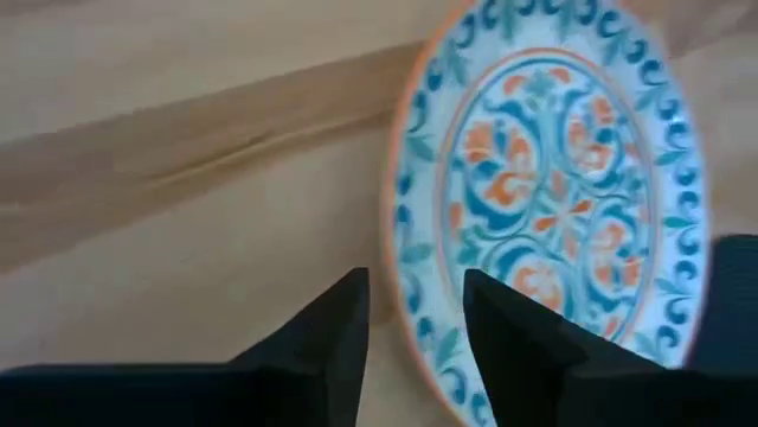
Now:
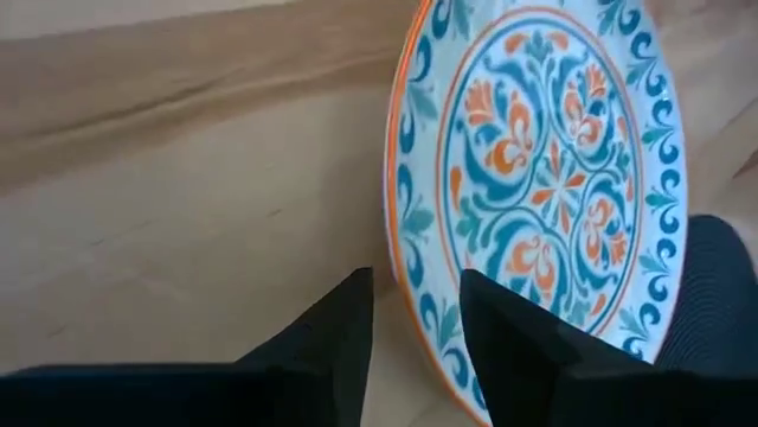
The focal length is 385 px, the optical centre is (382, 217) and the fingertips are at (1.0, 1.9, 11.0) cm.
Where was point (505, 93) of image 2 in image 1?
[504, 130]
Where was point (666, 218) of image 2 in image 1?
[684, 240]
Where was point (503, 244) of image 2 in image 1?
[505, 271]
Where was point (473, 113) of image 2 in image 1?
[471, 151]
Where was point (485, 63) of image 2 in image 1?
[483, 105]
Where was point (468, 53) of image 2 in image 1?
[466, 98]
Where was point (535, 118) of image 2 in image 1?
[537, 150]
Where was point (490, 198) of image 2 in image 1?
[491, 228]
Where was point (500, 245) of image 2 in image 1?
[501, 271]
